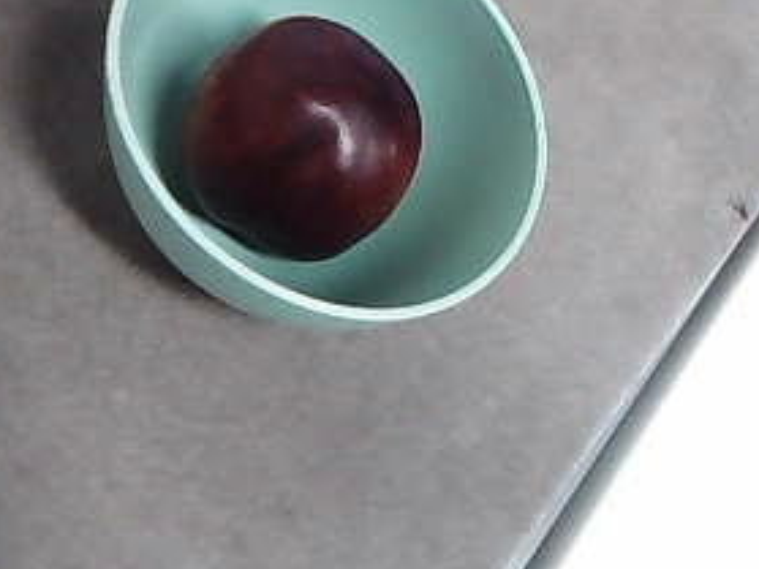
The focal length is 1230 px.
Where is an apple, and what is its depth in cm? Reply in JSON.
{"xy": [306, 123], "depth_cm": 30.4}
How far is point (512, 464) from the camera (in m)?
0.367
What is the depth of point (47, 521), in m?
0.305
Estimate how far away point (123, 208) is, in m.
0.339
